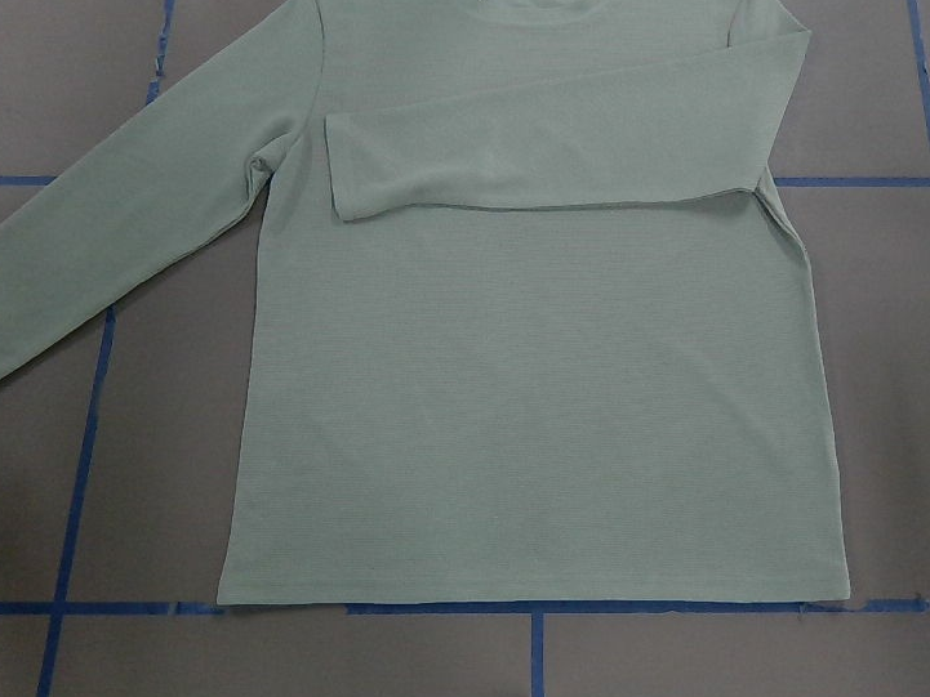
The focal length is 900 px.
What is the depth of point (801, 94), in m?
0.933
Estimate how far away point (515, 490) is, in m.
0.790
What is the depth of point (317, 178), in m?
0.894
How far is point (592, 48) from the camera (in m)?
0.953
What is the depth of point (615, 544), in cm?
77.4
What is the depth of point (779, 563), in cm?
76.7
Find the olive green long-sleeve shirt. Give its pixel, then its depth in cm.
(614, 199), 88.8 cm
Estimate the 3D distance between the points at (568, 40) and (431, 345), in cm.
36.2
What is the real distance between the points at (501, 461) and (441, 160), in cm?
30.5
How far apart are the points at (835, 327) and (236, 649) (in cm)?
59.4
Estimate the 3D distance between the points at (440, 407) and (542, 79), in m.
0.357
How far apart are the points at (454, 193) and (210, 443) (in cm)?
32.0
